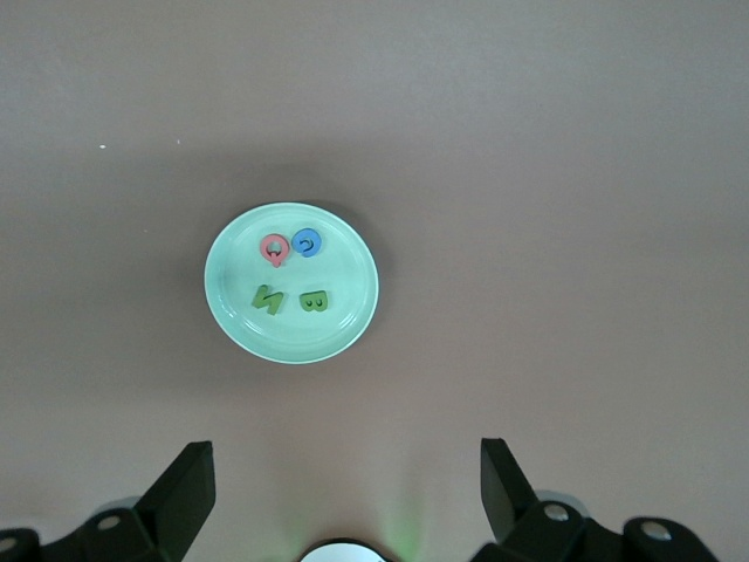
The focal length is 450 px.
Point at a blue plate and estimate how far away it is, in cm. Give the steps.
Position in the image: (300, 310)
Edge pixels: (205, 283), (378, 283)
Apparent size = 378 - 205 = 173 px
True size ≈ 19.8 cm
Distance = focal length · true size / apparent size = 450 · 19.8 / 173 = 51.5 cm
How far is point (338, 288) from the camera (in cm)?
54.4
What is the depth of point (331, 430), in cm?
62.0
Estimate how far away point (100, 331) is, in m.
0.559
